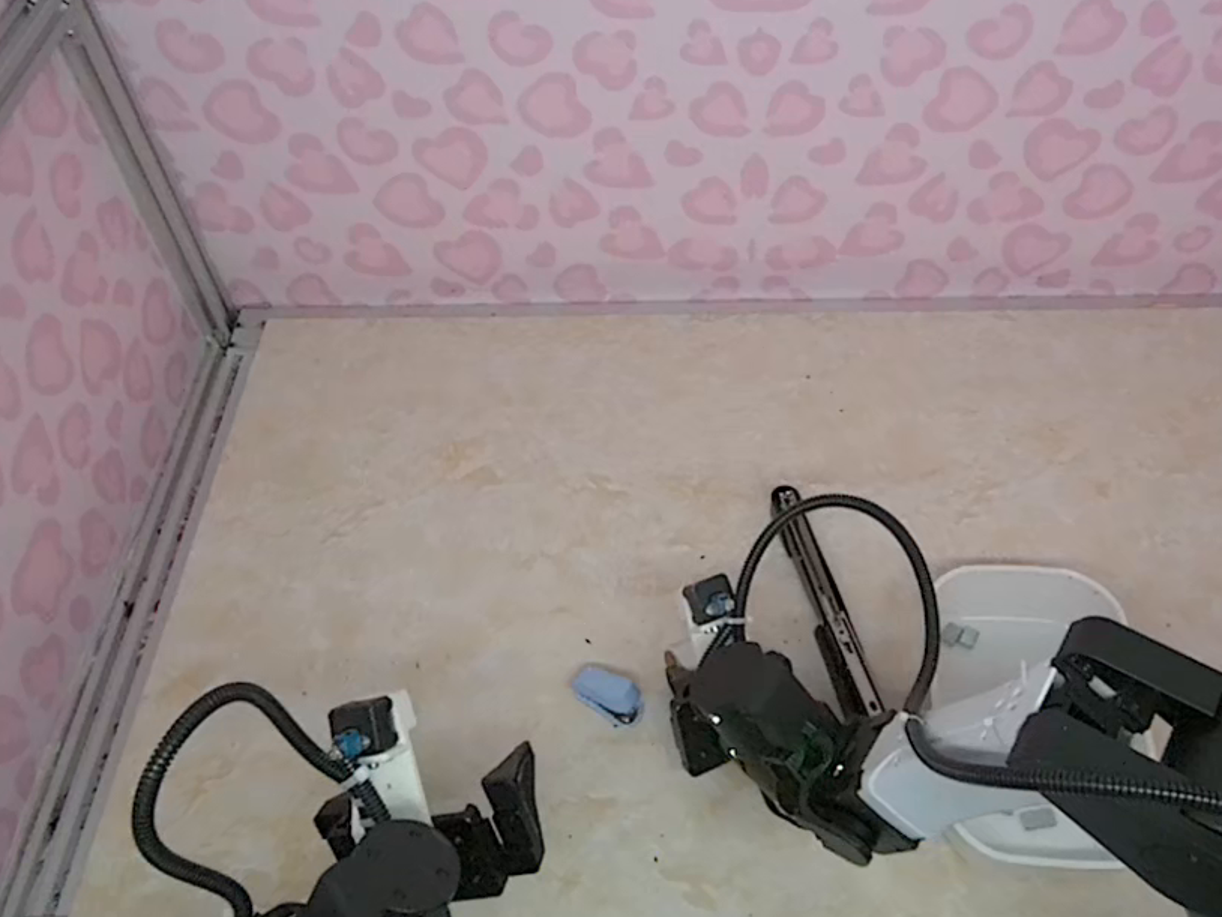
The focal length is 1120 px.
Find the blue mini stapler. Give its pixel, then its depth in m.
(617, 698), 0.915 m
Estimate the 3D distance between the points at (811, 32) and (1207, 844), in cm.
75.9
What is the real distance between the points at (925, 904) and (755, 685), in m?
0.259
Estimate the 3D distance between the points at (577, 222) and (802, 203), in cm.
23.8
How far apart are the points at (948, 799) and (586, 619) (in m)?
0.426
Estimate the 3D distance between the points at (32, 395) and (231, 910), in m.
0.539
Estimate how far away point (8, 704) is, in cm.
92.4
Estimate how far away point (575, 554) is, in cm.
103.8
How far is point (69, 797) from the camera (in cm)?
93.0
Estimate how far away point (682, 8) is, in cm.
99.9
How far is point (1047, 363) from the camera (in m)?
1.190
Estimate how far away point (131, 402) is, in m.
1.113
